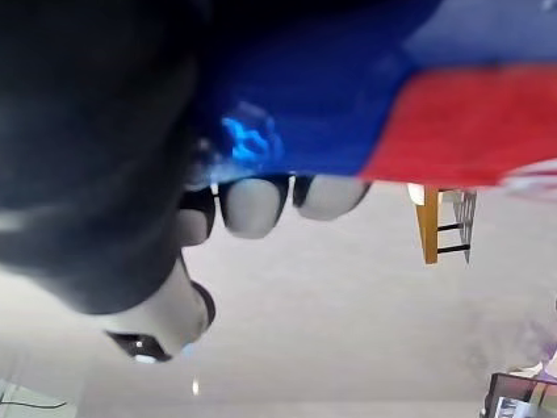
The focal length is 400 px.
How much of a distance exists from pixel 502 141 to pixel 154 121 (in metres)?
0.05

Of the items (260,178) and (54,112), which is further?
(260,178)

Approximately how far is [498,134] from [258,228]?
0.08 meters

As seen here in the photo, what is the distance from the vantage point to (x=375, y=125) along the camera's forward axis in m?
0.07

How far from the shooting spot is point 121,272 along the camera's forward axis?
0.08 metres

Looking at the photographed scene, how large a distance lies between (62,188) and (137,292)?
3.4 cm

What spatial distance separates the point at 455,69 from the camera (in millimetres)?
68

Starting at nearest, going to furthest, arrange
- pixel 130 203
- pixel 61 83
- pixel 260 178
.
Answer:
pixel 61 83 < pixel 130 203 < pixel 260 178

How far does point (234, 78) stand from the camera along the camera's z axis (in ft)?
0.24

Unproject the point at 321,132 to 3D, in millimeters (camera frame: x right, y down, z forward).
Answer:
(8, -14, 77)

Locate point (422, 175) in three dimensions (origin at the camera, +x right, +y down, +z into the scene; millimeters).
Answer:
(27, -6, 79)

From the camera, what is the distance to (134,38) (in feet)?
0.17

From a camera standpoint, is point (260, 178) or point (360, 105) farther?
point (260, 178)

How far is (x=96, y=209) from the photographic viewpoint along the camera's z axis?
0.06m

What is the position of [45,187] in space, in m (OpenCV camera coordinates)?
(-0.035, -0.003, 0.057)

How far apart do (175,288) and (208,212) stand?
0.115ft

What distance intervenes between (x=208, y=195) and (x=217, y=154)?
0.04m

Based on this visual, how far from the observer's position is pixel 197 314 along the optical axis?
0.11m

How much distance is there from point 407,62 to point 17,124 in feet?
0.19

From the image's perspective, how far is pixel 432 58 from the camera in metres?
0.07

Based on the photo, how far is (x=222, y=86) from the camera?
0.242 feet

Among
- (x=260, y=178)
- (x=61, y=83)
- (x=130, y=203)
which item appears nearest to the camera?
(x=61, y=83)

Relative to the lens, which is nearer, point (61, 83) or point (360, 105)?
point (61, 83)
